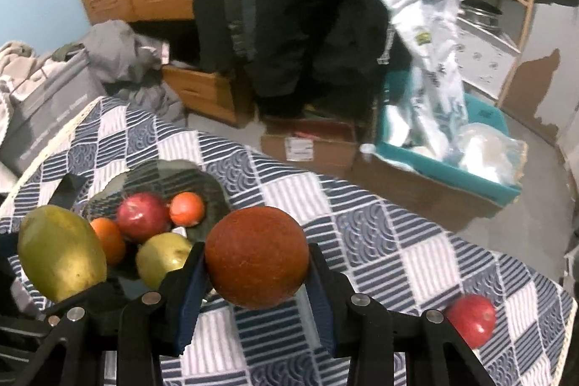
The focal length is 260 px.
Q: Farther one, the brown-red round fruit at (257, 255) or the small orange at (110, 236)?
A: The small orange
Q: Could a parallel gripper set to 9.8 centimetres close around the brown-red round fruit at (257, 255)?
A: Yes
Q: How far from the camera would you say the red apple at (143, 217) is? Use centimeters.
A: Approx. 30.2 centimetres
